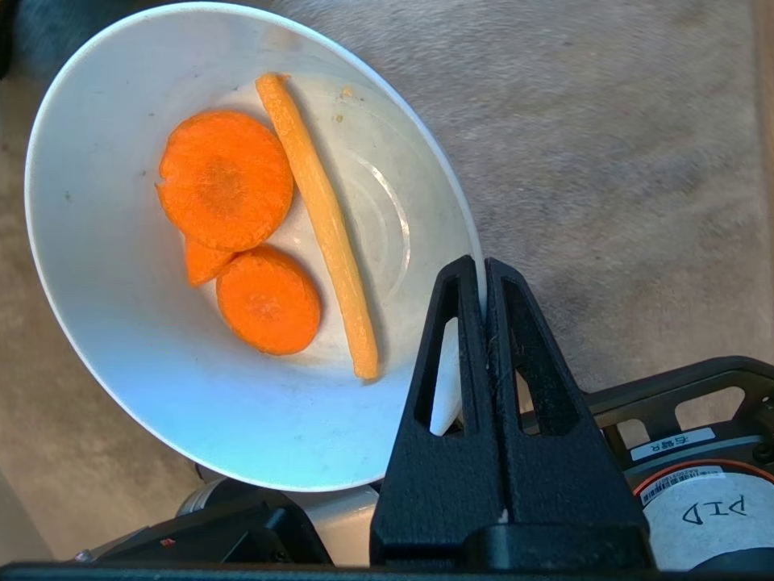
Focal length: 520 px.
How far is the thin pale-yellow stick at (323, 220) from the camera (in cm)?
15.1
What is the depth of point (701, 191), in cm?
71.6
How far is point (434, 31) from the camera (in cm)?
68.9
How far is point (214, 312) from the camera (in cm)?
16.9
